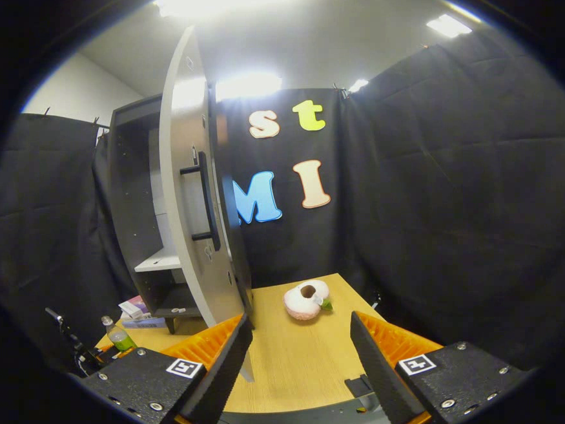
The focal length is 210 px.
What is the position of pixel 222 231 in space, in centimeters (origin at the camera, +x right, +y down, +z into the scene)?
(-16.5, 5.7, 54.7)

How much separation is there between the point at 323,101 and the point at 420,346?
4.757 feet

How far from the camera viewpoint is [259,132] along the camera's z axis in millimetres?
1168

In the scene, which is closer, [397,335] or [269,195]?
[397,335]

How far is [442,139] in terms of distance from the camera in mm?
566

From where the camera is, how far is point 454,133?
50.6cm

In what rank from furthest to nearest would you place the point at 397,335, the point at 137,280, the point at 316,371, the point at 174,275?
the point at 174,275, the point at 137,280, the point at 316,371, the point at 397,335

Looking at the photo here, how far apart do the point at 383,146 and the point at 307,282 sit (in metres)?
0.795

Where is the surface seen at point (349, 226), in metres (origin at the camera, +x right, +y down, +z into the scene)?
(0.383, 0.093, 1.147)

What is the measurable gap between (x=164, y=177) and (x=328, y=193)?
102.3cm

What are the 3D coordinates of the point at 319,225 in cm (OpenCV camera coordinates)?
(21.0, 8.8, 114.4)

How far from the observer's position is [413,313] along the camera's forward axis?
718mm

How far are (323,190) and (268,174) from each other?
32.5cm

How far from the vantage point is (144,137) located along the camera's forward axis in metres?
0.601

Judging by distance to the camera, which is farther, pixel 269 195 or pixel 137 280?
pixel 269 195

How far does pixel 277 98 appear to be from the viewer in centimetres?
118.4

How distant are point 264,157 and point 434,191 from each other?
2.954 feet

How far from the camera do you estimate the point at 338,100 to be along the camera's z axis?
1.163 m

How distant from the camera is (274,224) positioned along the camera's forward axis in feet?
3.736

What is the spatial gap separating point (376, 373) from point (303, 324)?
2.139ft

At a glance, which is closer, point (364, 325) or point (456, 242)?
point (364, 325)

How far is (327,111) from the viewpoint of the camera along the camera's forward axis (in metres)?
1.175

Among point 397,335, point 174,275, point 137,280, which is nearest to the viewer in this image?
point 397,335
